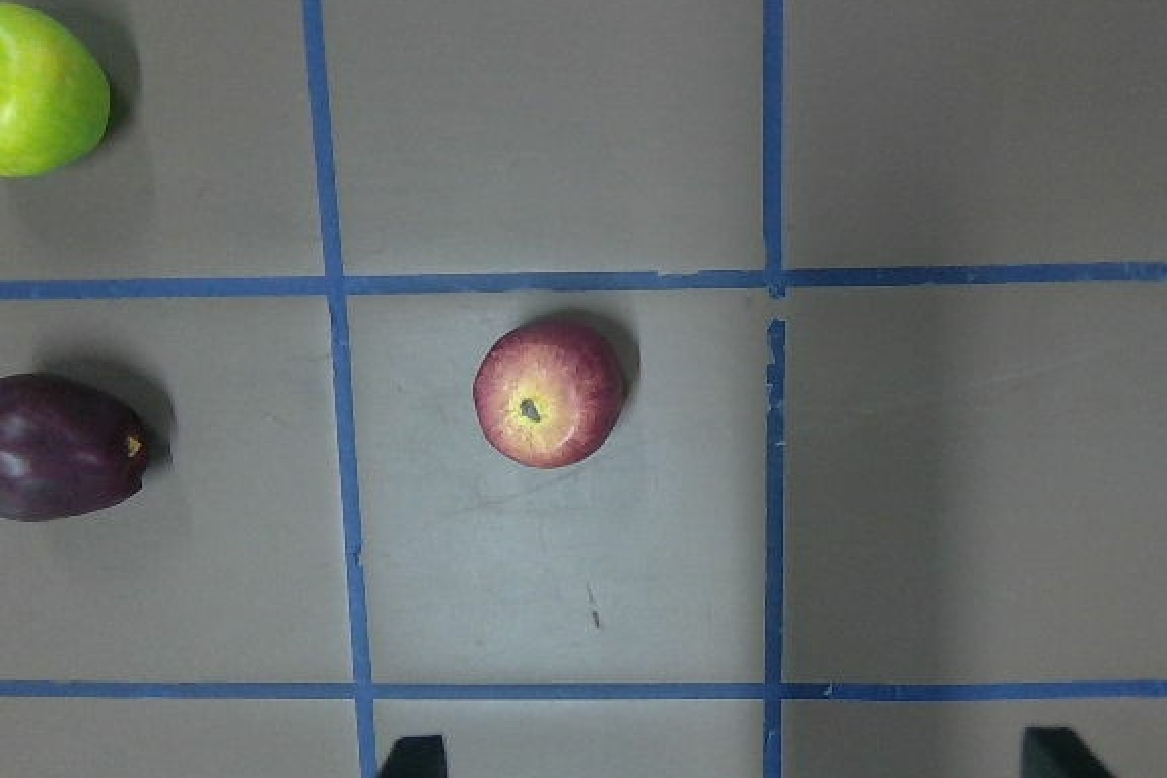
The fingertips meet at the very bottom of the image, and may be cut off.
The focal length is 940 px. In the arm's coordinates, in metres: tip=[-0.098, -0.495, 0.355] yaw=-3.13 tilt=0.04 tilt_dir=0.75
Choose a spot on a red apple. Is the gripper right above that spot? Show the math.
Red apple: at (548, 384)
Going straight down, the gripper lands at: (699, 427)
Error right in the image ≈ -0.074 m
Error up in the image ≈ 0.032 m
Image right, in the arm's axes = (cos(yaw), sin(yaw)) = (cos(-3.13), sin(-3.13)) = (-1.000, -0.012)
Image up, in the arm's axes = (-sin(yaw), cos(yaw)) = (0.012, -1.000)
Move = error right * image right + error up * image up = -0.074 * (-1.000, -0.012) + 0.032 * (0.012, -1.000) = (0.074, -0.031) m
Target = tip + move = (-0.098, -0.495) + (0.074, -0.031) = (-0.024, -0.526) m
Distance to move = sqrt(0.074^2 + (-0.031)^2) = 0.080 m
Lined up (within 0.02 m)? 0.080 >= 0.02, so no
